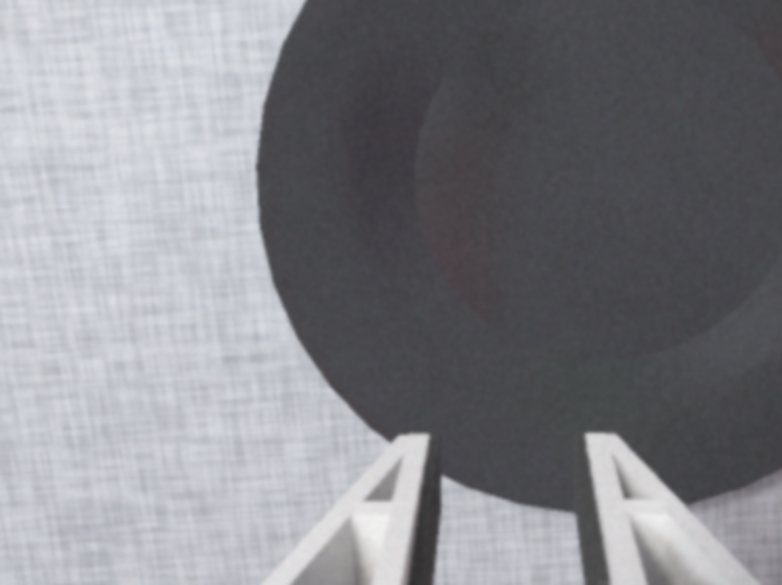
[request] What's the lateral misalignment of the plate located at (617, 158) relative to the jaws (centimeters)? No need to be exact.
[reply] Right by 4cm.
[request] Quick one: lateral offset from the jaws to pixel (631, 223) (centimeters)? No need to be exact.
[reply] Right by 4cm.
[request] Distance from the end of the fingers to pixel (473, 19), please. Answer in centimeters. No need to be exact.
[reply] Approximately 17cm.
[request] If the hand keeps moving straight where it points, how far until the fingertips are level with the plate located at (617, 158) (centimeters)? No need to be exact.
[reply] Approximately 16cm.
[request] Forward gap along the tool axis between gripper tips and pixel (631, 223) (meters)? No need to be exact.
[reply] Approximately 0.16m.
